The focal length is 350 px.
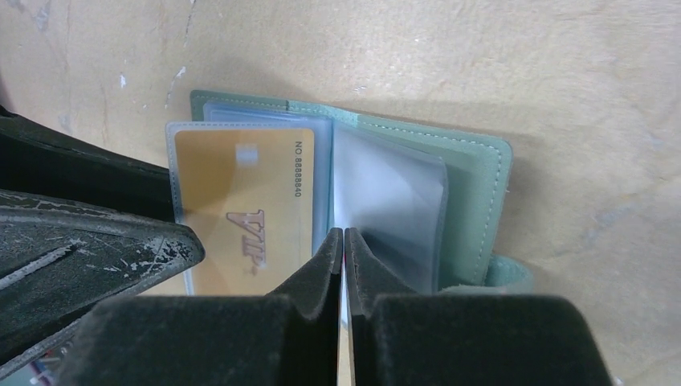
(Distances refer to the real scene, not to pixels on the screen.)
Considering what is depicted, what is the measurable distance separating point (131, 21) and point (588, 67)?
225 millimetres

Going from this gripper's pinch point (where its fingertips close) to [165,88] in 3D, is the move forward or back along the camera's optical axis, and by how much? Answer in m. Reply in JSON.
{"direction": "forward", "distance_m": 0.048}

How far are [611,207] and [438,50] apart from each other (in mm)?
81

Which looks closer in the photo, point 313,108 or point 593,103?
point 593,103

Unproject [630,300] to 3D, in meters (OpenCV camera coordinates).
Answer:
(0.099, 0.035, 0.121)

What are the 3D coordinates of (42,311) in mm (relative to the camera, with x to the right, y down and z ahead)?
(-94, 34, 106)

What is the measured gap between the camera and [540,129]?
0.391ft

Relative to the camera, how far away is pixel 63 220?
96 millimetres

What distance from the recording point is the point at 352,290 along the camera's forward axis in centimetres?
8.1

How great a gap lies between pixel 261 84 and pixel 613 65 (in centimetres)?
13.8

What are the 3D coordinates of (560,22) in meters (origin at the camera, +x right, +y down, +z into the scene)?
(0.067, -0.055, 0.108)

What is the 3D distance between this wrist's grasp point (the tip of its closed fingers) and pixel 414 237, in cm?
3.3

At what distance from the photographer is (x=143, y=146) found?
0.729ft

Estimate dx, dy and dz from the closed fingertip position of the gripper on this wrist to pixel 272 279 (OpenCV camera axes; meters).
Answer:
(-0.033, 0.022, 0.011)

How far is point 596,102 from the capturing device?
11.0 cm

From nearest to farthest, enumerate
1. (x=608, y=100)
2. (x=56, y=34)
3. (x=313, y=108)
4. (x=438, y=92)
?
1. (x=608, y=100)
2. (x=438, y=92)
3. (x=313, y=108)
4. (x=56, y=34)

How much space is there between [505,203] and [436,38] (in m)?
0.07

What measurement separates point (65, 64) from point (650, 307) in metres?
0.34

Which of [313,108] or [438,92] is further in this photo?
[313,108]

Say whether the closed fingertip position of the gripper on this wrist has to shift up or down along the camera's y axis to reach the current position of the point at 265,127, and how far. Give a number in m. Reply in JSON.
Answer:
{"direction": "up", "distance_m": 0.043}

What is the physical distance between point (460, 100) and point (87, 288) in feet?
0.46

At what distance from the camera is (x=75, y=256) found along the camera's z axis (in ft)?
0.33

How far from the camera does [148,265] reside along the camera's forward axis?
0.361 feet

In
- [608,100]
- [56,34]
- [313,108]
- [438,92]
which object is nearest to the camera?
[608,100]

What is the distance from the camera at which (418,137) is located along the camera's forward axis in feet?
0.43

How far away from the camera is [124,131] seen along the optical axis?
8.91 inches
